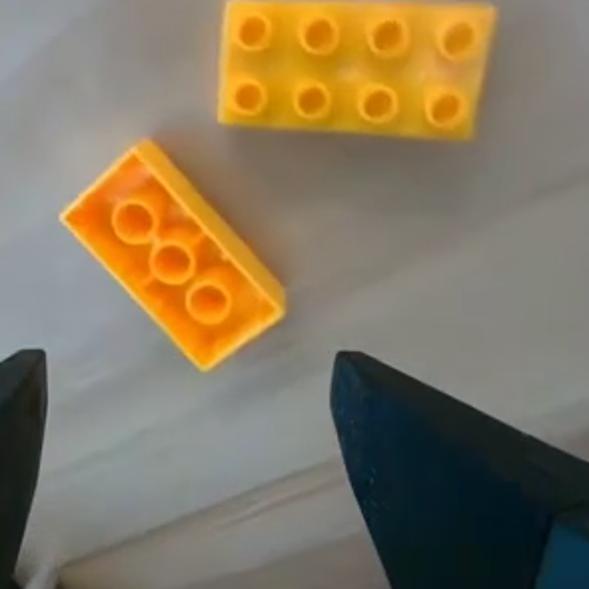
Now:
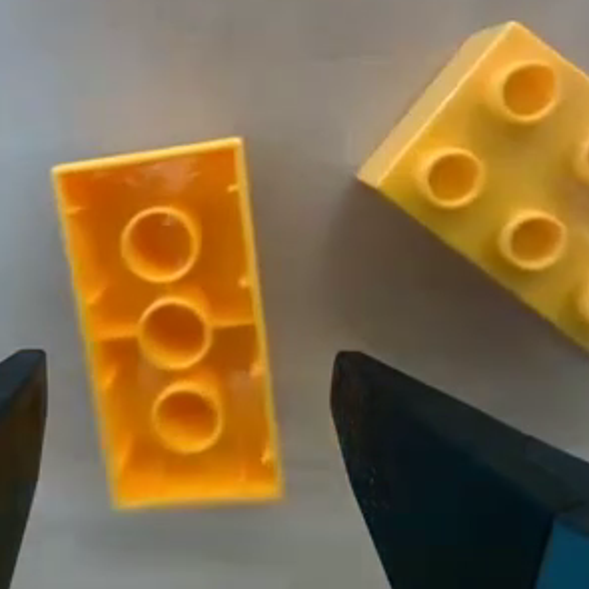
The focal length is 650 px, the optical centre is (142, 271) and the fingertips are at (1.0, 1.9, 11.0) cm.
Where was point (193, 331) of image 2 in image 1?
[181, 255]
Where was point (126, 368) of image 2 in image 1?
[163, 294]
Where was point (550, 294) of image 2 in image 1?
[345, 120]
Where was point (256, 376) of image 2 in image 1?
[227, 260]
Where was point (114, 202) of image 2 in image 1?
[100, 214]
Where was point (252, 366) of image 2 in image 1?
[222, 256]
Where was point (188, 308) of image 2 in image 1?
[170, 245]
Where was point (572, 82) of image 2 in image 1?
[272, 12]
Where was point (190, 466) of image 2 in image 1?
[228, 328]
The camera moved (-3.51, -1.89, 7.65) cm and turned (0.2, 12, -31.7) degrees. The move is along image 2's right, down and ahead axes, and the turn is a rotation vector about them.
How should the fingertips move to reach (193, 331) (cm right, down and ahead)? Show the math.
Match in image 1: (181, 255)
Lens distortion: small
With the camera's turn undone = (181, 255) rotated by (-0.2, -12, 31.7) degrees = (53, 243)
Disparity in x = 53 − 193 = -140 px
Pixels from centre = 53 − 142 = -89 px
Depth = (focal length × move right − pixels from centre × move ahead) / disparity = (650 × (-3.51) − (-89) × 7.65) / (-140) = (-2281.5 − (-680.85)) / (-140) = -1600.65 / (-140) = 11.4 cm
Right of the camera = (x − centre x) × depth / focal length = (193 − 142) × 11.4 / 650 = 0.9 cm
Down from the camera = (y − centre y) × depth / focal length = (331 − 271) × 11.4 / 650 = 1.1 cm
From the fingertips = (right, down, depth) − fingertips = (0.9, 1.1, 11.4) − (1.0, 1.9, 11.0) = (-0.1, -0.8, 0.4) cm
Between the fingers? maybe
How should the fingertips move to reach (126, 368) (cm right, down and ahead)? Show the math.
Match in image 1: (163, 294)
Lens distortion: small
With the camera's turn undone = (163, 294) rotated by (-0.2, -12, 31.7) degrees = (16, 267)
Disparity in x = 16 − 126 = -110 px
Pixels from centre = 16 − 142 = -126 px
Depth = (focal length × move right − pixels from centre × move ahead) / disparity = (650 × (-3.51) − (-126) × 7.65) / (-110) = (-2281.5 − (-963.9)) / (-110) = -1317.6 / (-110) = 12.0 cm
Right of the camera = (x − centre x) × depth / focal length = (126 − 142) × 12.0 / 650 = -0.3 cm
Down from the camera = (y − centre y) × depth / focal length = (368 − 271) × 12.0 / 650 = 1.8 cm
From the fingertips = (right, down, depth) − fingertips = (-0.3, 1.8, 12.0) − (1.0, 1.9, 11.0) = (-1.3, -0.1, 1.0) cm
Between the fingers? maybe
